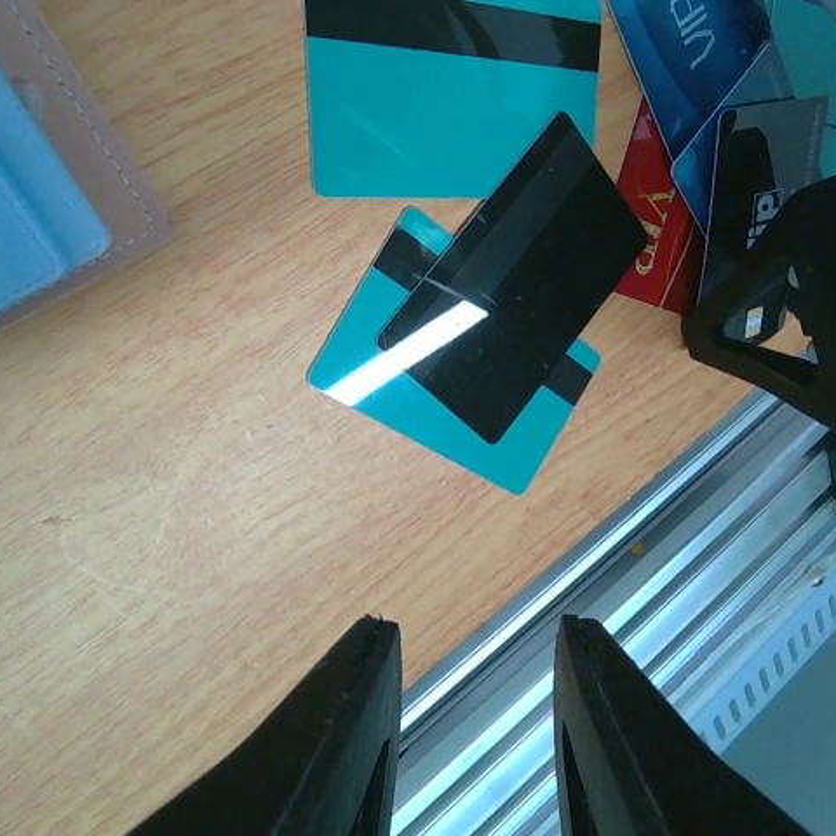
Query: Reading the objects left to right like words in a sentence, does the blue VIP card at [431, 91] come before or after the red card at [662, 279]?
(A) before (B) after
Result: A
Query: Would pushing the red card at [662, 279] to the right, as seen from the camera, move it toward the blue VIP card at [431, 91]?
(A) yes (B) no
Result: B
